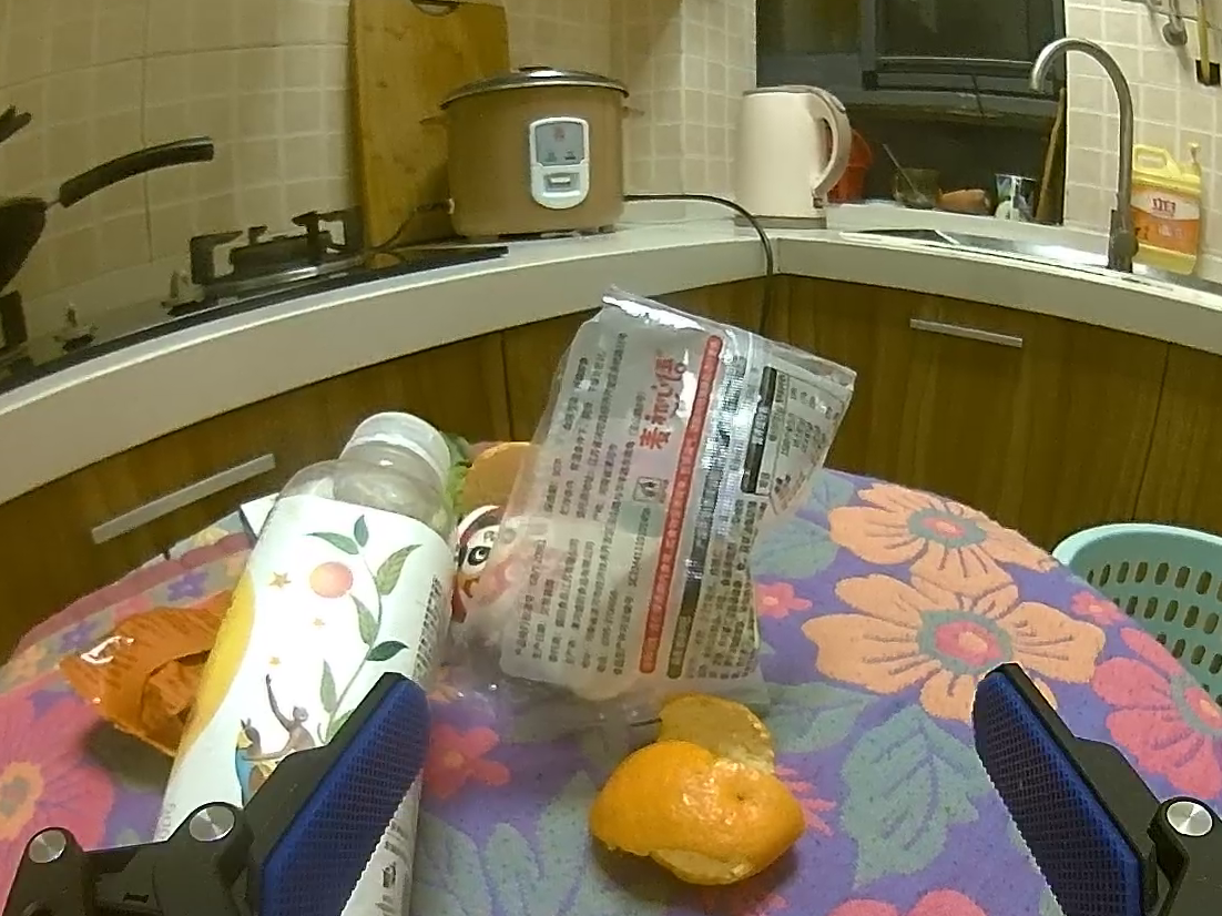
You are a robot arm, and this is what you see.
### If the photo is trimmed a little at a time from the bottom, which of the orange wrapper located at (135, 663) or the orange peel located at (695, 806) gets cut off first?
the orange peel

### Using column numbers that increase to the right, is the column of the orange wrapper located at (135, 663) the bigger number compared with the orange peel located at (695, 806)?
no

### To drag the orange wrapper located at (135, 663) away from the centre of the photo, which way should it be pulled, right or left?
left

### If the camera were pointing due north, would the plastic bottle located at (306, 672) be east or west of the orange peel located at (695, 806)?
west

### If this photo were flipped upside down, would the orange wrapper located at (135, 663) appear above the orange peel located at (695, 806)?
no

